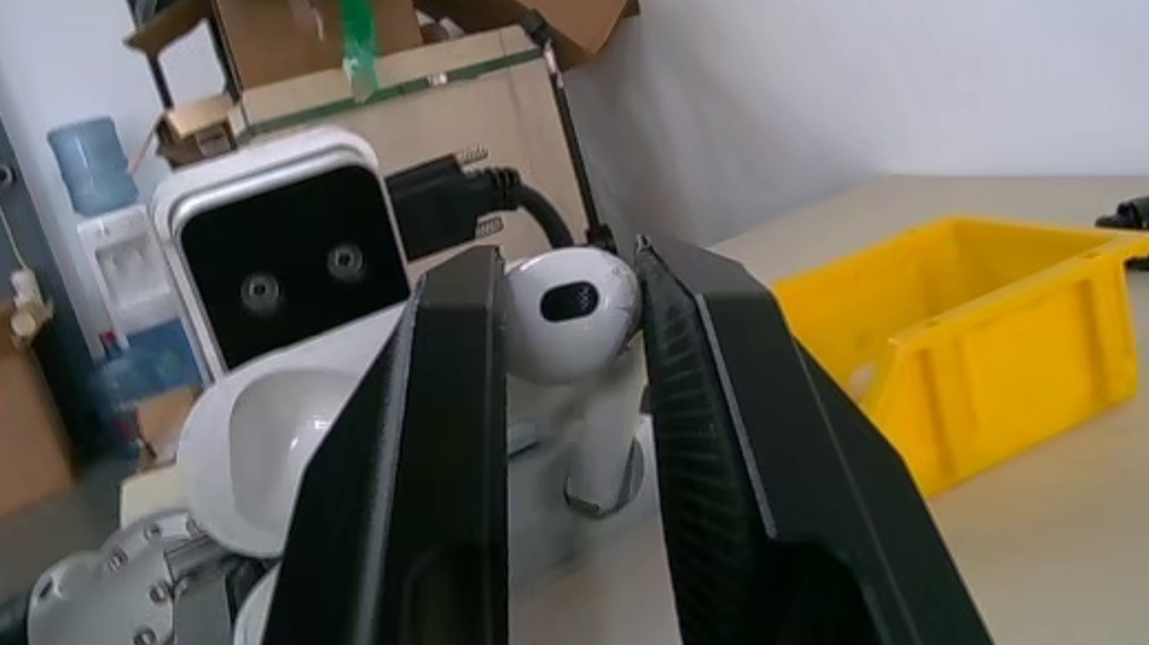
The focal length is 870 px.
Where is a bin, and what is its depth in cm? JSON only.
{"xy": [979, 334], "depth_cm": 35.8}
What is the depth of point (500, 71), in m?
1.044
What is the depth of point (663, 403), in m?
0.082
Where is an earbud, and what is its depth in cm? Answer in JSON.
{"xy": [571, 297], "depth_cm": 9.7}
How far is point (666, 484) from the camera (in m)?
0.078
